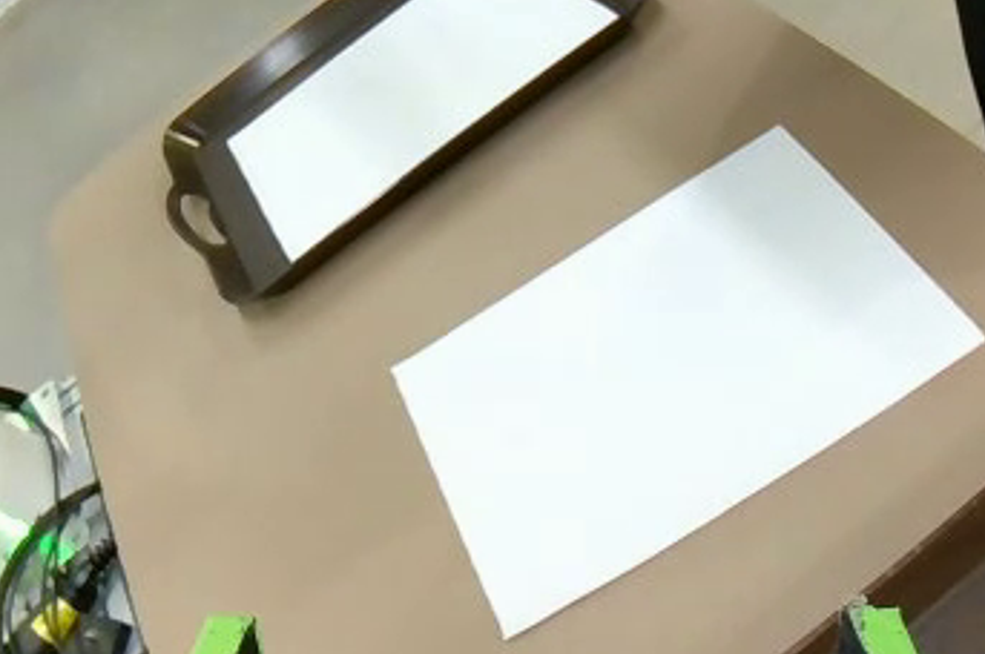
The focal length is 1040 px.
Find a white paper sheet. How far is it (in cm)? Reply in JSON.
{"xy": [659, 377], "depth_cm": 58.1}
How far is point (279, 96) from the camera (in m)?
0.891
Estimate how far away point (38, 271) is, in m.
2.743
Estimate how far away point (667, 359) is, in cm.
58.4
